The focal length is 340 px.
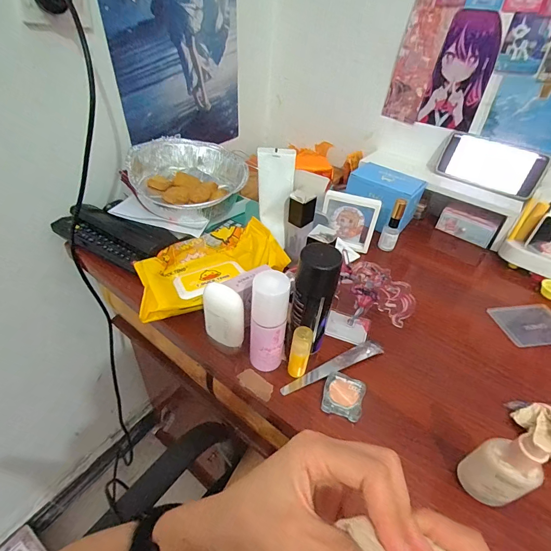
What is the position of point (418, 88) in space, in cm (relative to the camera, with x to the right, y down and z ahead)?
(26.8, -35.0, 63.7)

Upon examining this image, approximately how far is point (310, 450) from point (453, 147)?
63.6 centimetres

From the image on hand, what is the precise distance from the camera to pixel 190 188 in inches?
22.07

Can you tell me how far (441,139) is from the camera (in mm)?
652

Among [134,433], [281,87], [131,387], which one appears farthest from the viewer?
[134,433]

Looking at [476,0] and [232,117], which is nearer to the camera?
[476,0]

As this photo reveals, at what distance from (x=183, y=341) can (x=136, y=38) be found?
1.510ft

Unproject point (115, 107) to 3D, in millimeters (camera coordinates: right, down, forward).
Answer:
(-256, -268, 543)

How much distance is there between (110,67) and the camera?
0.510 m

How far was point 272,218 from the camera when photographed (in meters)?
0.506

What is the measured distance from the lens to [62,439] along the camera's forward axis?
31.87 inches

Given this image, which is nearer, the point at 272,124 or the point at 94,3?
the point at 94,3

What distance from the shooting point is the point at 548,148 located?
22.41 inches

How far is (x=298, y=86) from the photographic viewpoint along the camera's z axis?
78.7 centimetres

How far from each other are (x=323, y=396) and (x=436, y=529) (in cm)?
19.5

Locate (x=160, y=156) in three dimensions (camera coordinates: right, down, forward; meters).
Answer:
(-0.200, -0.208, 0.595)

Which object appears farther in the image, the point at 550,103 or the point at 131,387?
the point at 131,387

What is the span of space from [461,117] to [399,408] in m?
0.542

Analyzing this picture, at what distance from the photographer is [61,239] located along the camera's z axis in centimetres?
56.6

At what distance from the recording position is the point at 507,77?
558 mm

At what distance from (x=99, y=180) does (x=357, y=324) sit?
18.54 inches

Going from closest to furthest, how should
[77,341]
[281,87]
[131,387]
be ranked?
1. [77,341]
2. [281,87]
3. [131,387]

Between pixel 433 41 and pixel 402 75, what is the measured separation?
69 mm
